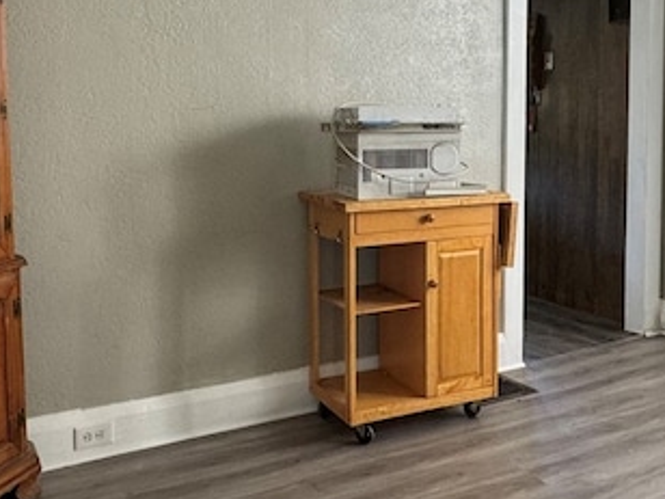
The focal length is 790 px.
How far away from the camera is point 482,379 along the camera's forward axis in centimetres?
334

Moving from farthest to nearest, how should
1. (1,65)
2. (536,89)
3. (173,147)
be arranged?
(536,89), (173,147), (1,65)

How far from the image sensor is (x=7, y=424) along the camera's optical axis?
2.79 meters

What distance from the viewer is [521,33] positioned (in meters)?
3.77

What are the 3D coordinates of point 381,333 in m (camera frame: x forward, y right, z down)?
(3.62, 0.23, 0.37)

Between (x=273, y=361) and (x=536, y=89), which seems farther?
(x=536, y=89)

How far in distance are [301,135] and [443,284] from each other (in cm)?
87

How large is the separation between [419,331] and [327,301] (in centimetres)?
41

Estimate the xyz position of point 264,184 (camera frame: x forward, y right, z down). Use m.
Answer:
(3.35, -0.27, -0.27)

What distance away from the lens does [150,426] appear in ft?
10.8

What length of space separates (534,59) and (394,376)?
2711 millimetres

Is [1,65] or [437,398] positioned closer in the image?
[1,65]

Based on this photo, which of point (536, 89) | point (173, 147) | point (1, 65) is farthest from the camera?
point (536, 89)

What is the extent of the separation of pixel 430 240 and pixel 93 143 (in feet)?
4.30

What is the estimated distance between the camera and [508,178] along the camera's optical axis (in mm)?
3872

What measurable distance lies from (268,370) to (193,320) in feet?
1.30

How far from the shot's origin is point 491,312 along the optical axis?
3.31m

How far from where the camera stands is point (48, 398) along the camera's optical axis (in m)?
3.15

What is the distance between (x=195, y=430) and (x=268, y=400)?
31 cm

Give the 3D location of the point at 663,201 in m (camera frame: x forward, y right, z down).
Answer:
(4.35, 1.90, -0.26)

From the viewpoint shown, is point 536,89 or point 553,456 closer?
point 553,456

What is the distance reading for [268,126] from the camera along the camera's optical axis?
10.9ft

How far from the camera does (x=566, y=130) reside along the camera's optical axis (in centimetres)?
497
